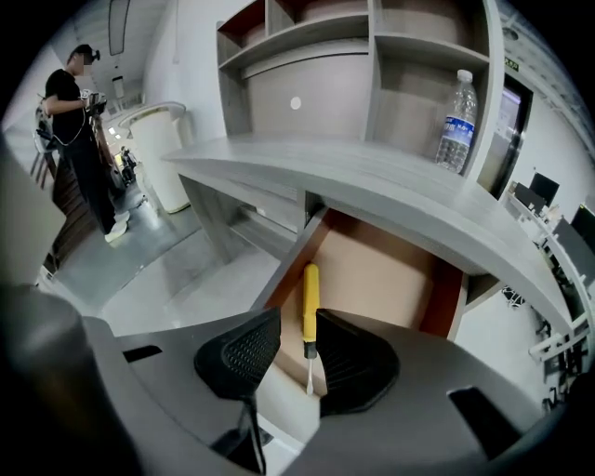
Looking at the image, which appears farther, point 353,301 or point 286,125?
point 286,125

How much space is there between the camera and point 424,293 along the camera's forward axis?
13.5 centimetres

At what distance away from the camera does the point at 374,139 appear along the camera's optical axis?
34.4 cm

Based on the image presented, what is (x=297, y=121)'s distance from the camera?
449 mm

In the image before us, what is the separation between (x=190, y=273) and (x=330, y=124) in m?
1.061

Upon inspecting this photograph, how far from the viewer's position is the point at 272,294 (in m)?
0.141

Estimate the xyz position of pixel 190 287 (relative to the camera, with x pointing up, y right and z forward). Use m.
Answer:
(-0.310, -0.678, 0.733)

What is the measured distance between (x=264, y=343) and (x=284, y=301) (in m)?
0.099

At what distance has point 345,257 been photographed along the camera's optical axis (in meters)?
0.180

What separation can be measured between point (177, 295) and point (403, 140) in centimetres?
130.5

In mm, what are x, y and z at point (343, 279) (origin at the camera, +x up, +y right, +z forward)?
(-52, 59, 171)

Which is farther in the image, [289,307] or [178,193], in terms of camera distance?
[178,193]

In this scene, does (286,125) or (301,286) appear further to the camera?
(286,125)

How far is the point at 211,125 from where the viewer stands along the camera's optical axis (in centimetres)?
70.1

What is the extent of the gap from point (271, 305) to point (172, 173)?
3.604 feet

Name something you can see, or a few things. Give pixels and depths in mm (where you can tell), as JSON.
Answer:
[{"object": "water bottle", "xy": [457, 107]}, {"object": "grey curved desk", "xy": [373, 182]}, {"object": "white bin", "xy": [163, 153]}, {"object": "screwdriver", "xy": [310, 301], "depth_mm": 154}, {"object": "open drawer", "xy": [382, 269], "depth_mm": 163}]

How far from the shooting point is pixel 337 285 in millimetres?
169

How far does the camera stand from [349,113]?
34.1 cm
